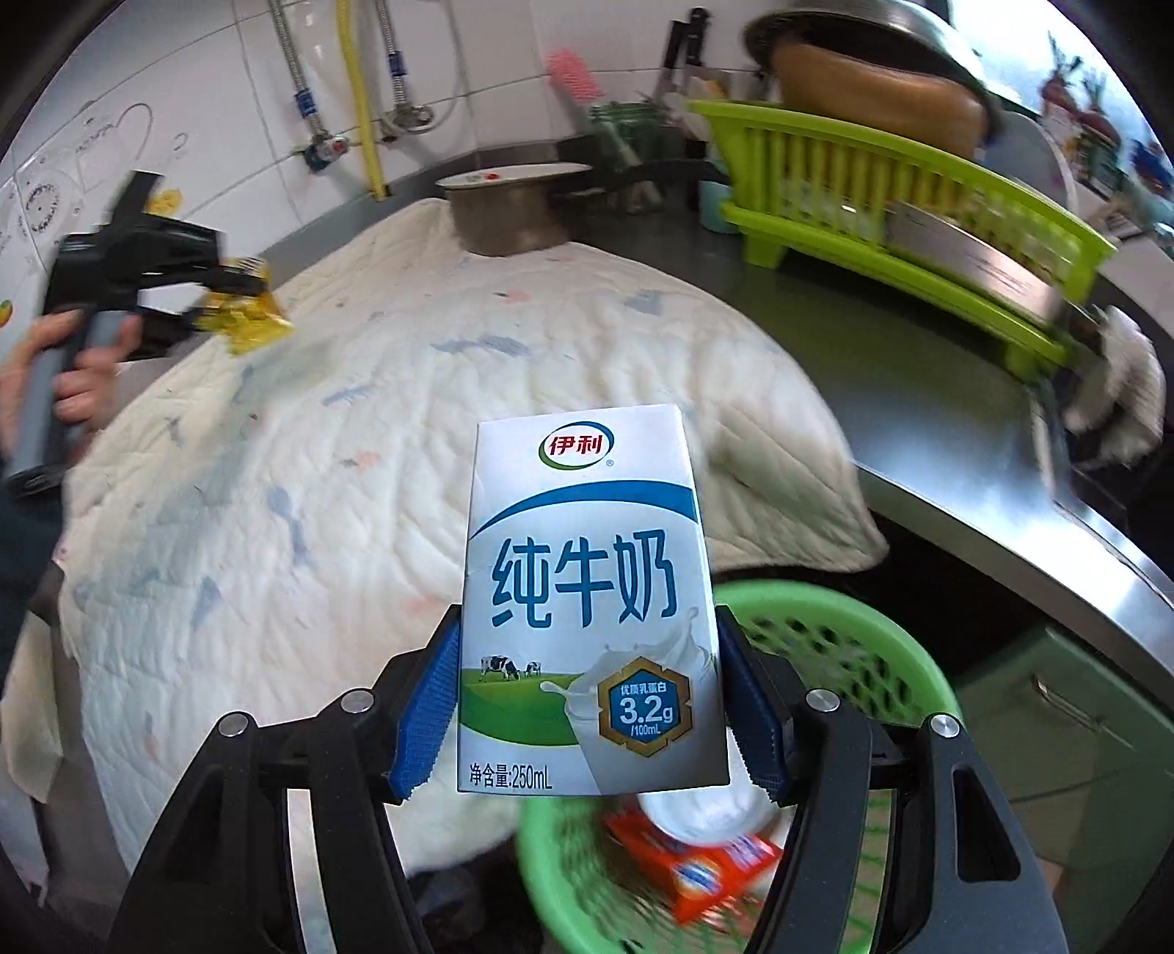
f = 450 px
Looking at the picture, what's the actual width of the small carton at (588, 630)?
roughly 6.2 cm
Depth estimate for the green dish rack at (817, 183), please.
roughly 28.8 cm
Which object has the greater depth, the green basket at (560, 886) or the small carton at (588, 630)?
the green basket
